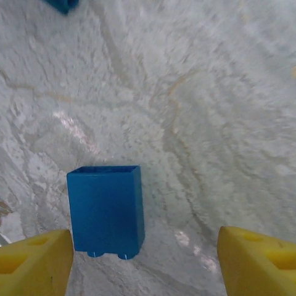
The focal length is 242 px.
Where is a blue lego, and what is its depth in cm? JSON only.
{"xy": [106, 210], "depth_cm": 10.8}
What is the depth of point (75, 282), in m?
0.134
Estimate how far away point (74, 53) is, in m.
0.116
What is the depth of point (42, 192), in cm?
13.1
